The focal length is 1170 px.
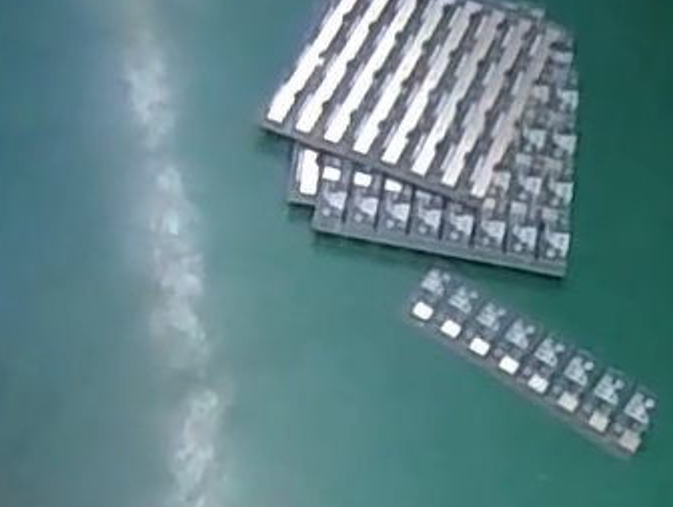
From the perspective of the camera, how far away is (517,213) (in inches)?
17.67

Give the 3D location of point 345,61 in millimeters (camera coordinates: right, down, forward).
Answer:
(4, -79, 487)

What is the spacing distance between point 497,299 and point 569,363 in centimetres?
3.5

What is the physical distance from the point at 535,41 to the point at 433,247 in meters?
0.12

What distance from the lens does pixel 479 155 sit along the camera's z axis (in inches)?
18.16

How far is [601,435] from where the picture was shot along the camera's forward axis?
1.333 ft

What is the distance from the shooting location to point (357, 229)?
439 millimetres

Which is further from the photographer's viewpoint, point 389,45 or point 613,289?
point 389,45

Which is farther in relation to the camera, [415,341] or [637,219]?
[637,219]

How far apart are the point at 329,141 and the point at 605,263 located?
0.384 ft

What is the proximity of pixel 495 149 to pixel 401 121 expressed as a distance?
0.04 metres

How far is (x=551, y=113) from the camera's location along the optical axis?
481 millimetres

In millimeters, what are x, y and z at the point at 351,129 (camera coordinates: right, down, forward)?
(6, -49, 464)

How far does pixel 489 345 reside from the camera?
0.42 metres

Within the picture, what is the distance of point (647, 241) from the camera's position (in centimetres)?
46.3

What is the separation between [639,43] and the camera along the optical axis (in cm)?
54.6

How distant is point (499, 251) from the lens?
1.441 feet

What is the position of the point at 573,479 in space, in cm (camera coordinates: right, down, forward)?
(8.0, 7.7, 39.7)

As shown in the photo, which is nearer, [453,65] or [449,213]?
[449,213]

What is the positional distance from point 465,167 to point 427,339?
7.6 cm

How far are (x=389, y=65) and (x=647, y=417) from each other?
178 millimetres
